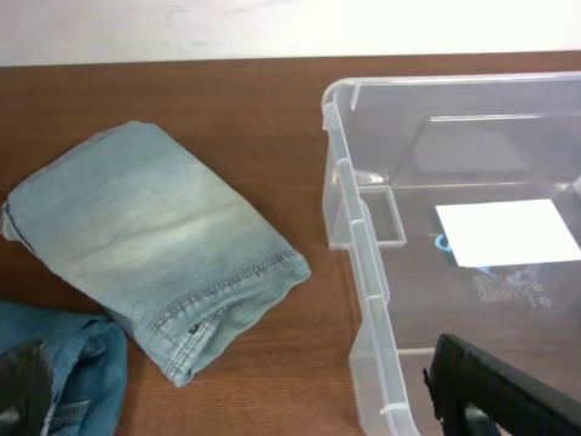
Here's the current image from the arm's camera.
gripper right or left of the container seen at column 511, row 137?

Left

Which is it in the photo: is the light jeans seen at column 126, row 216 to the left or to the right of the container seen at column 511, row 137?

Left

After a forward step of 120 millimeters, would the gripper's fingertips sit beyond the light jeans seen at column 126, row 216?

No

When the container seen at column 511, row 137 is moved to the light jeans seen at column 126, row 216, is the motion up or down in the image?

Down

